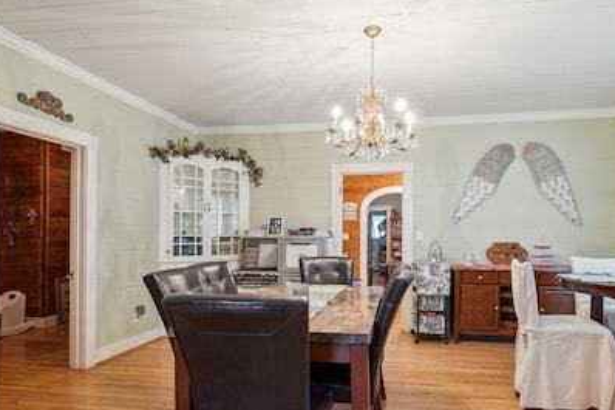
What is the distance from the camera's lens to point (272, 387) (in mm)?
1497

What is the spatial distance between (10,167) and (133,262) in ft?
8.12

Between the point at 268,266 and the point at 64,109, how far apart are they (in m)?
2.73

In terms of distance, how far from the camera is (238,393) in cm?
153

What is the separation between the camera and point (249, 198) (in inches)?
222

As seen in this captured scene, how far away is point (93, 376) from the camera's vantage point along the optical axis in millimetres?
3622

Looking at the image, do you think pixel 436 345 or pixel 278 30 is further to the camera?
pixel 436 345

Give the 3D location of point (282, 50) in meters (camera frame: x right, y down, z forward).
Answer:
(-0.18, -1.18, 3.28)

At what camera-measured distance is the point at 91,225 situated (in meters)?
3.93

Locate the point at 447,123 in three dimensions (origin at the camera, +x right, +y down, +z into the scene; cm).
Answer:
(171, -99, 499)

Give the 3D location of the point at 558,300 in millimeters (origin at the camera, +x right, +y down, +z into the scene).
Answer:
(2644, 1009, 4163)

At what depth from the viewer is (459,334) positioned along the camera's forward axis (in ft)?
14.7

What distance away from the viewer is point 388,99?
441cm

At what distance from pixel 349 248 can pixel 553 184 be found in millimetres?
4434

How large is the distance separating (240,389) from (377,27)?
2405mm

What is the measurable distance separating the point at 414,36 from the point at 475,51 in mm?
574

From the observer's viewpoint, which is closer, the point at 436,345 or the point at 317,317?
the point at 317,317

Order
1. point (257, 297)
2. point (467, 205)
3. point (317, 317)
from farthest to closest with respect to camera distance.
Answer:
point (467, 205) > point (317, 317) > point (257, 297)

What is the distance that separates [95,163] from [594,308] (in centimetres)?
437

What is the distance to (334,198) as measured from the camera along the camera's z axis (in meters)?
5.37

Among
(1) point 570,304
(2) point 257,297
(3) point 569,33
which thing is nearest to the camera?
(2) point 257,297

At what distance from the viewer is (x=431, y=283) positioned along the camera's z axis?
4.48m

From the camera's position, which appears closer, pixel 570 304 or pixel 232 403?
pixel 232 403
